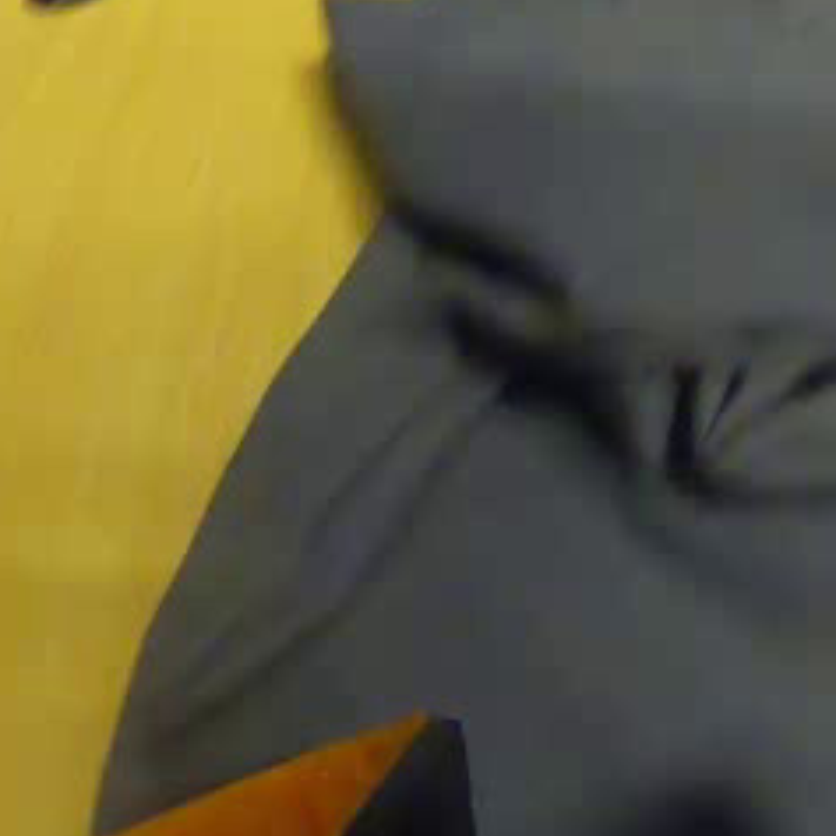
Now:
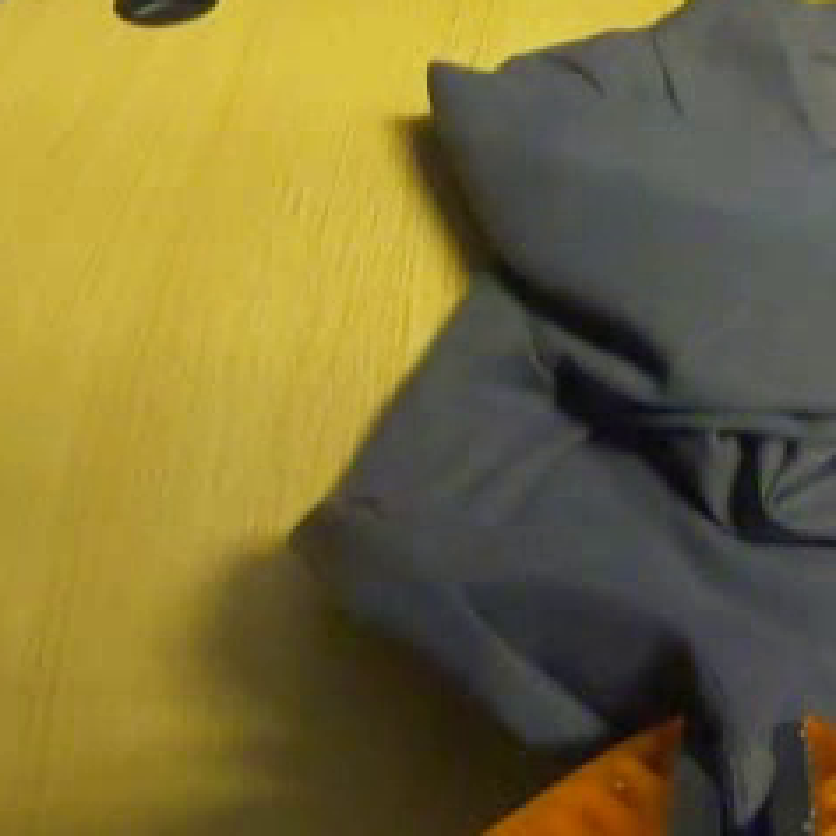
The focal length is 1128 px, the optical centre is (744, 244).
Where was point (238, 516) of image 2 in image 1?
[120, 531]
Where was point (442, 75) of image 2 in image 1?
[342, 3]
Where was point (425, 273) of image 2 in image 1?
[328, 227]
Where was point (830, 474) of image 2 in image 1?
[790, 406]
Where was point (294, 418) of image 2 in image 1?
[181, 407]
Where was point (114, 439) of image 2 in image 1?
out of view
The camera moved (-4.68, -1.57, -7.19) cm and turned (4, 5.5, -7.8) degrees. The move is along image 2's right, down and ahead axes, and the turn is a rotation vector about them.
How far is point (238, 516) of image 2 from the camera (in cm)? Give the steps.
In image 1: (120, 531)
Lens distortion: too large to triangulate
Depth by eye: about 30.3 cm
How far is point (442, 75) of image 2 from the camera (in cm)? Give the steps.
In image 1: (342, 3)
Lens distortion: too large to triangulate
Depth by eye: about 44.2 cm
